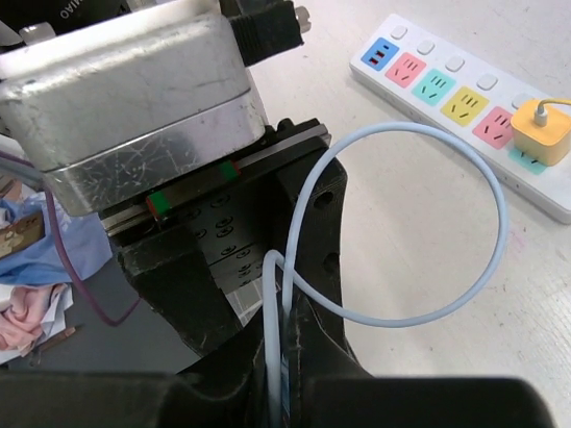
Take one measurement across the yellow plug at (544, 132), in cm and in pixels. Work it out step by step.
Physical size ≈ 5.4 cm
Endpoints: (513, 115), (570, 147)
Size in pixels = √((570 − 513)² + (147 − 115)²) = 65 px
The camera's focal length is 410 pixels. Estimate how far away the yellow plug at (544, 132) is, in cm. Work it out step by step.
Depth = focal length × physical size ÷ size in pixels = 410 × 5.4 ÷ 65 = 34.1 cm
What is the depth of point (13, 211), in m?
0.75
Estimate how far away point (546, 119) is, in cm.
31.2
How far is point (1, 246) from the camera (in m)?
0.69
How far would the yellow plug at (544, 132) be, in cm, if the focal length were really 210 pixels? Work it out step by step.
Depth = focal length × physical size ÷ size in pixels = 210 × 5.4 ÷ 65 = 17.4 cm
